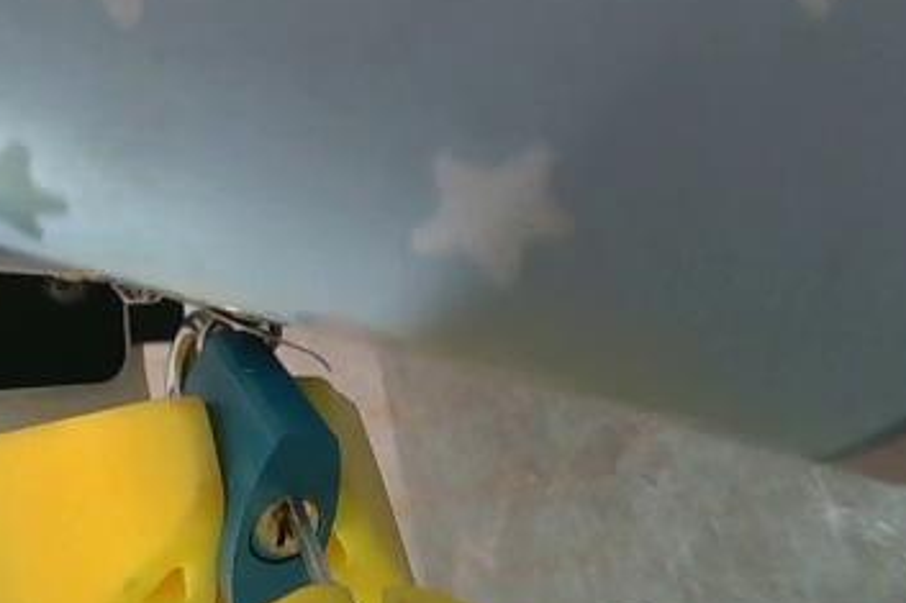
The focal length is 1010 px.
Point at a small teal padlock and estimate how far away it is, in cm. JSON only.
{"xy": [275, 442], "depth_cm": 10.5}
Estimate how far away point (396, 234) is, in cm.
5.7
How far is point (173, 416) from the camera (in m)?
0.11
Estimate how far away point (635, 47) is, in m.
0.05
